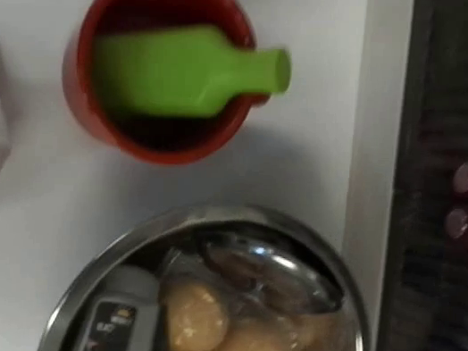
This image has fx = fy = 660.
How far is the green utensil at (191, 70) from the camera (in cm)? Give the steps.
Actual span ≈ 4.2 cm
Edge pixels: (189, 27), (194, 116)
Span in pixels = √((194 − 189)² + (116 − 27)²) = 89 px
Distance = focal length × actual span ÷ span in pixels = 660 × 4.2 ÷ 89 = 31.1 cm
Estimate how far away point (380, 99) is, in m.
0.421
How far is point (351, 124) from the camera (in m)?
0.442
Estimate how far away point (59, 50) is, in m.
0.359
